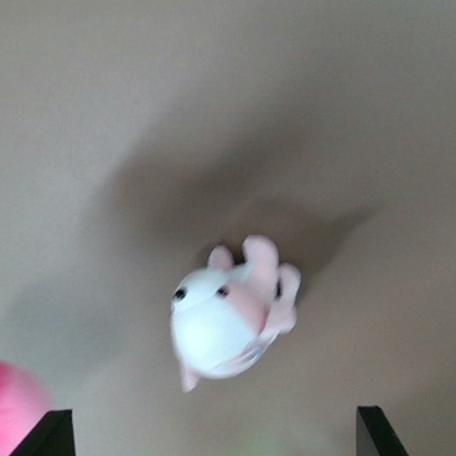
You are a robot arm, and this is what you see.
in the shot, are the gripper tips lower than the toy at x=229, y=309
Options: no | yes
yes
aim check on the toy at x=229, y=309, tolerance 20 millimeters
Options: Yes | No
No
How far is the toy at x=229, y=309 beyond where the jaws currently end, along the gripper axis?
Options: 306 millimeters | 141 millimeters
306 millimeters
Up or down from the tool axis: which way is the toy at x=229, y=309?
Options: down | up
down
